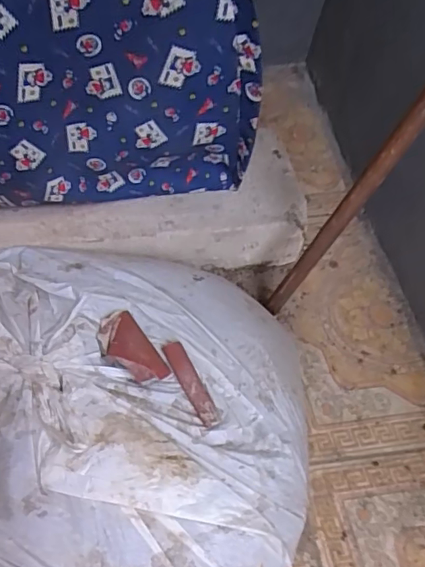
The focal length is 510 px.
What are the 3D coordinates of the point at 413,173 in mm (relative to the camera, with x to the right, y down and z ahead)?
(278, -149, 805)

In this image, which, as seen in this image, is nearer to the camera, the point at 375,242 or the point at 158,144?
the point at 158,144

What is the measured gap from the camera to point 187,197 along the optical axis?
73.0cm

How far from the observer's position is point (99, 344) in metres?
0.561

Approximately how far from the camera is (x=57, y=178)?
24.60 inches

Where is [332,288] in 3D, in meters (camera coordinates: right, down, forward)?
(0.173, 0.014, 0.803)

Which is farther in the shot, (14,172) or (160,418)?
(14,172)

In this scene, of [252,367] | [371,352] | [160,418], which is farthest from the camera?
[371,352]

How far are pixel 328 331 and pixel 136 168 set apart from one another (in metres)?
0.354

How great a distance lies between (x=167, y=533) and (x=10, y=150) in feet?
1.446

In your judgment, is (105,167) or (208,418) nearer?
(208,418)

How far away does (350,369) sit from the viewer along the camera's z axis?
28.64 inches

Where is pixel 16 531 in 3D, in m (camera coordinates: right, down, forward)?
(-0.186, 0.236, 0.432)

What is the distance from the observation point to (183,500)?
0.464 meters

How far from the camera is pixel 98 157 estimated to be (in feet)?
2.039

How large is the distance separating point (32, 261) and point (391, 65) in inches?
26.48

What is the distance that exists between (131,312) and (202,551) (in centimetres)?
27.0

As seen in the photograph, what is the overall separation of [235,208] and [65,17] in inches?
13.32

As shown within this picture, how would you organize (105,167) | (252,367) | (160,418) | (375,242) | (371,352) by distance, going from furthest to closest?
(375,242) → (371,352) → (105,167) → (252,367) → (160,418)

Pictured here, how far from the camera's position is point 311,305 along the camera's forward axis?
77.8 centimetres

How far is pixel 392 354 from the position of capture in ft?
2.459

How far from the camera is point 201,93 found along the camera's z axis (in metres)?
0.562

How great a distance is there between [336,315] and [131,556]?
0.465 m
